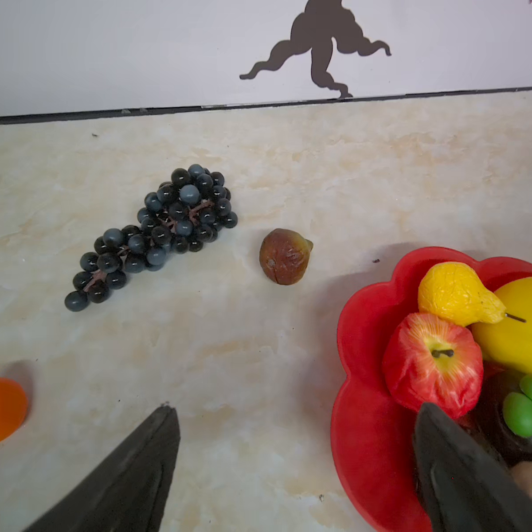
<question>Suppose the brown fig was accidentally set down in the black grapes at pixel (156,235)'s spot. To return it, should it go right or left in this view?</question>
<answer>Right</answer>
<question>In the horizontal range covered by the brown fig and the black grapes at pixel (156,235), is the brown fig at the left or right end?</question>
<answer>Right</answer>
